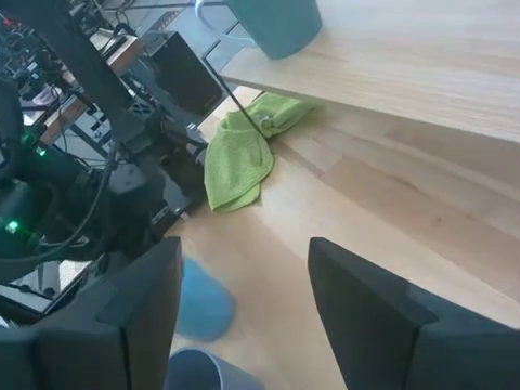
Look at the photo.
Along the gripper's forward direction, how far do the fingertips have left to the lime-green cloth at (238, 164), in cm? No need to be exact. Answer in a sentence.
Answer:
Counting only the direction the gripper points, the lime-green cloth at (238, 164) is ahead of the jaw tips by 43 cm.
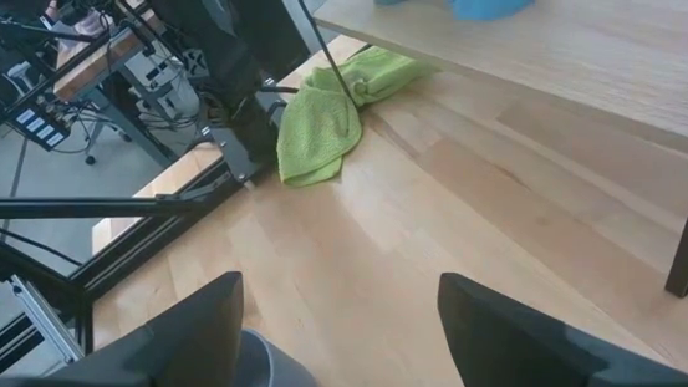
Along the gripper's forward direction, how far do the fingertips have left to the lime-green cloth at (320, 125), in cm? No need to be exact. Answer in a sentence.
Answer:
Counting only the direction the gripper points, the lime-green cloth at (320, 125) is ahead of the jaw tips by 44 cm.
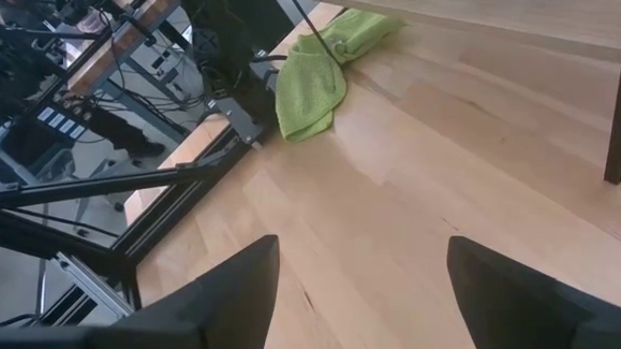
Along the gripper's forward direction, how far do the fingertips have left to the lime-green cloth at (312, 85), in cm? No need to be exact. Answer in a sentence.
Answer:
Counting only the direction the gripper points, the lime-green cloth at (312, 85) is ahead of the jaw tips by 44 cm.
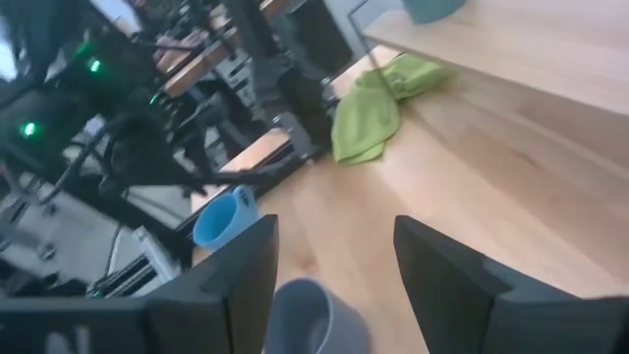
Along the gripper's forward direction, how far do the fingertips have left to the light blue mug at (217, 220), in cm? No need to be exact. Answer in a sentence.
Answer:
Counting only the direction the gripper points, the light blue mug at (217, 220) is ahead of the jaw tips by 34 cm.
